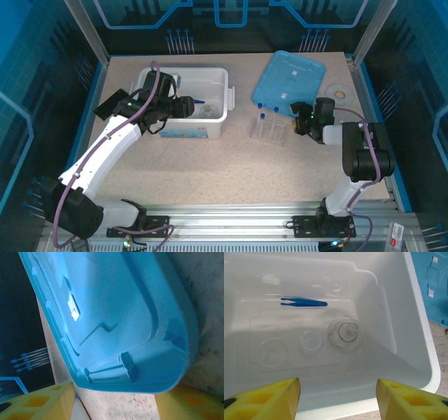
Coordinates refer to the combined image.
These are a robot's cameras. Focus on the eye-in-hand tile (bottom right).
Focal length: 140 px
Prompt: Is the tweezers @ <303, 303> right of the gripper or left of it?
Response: That's left.

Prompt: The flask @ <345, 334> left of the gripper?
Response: Nope

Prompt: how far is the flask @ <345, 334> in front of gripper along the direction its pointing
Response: Approximately 0.167 m.

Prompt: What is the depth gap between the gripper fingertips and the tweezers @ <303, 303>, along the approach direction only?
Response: 0.249 m from the fingertips.

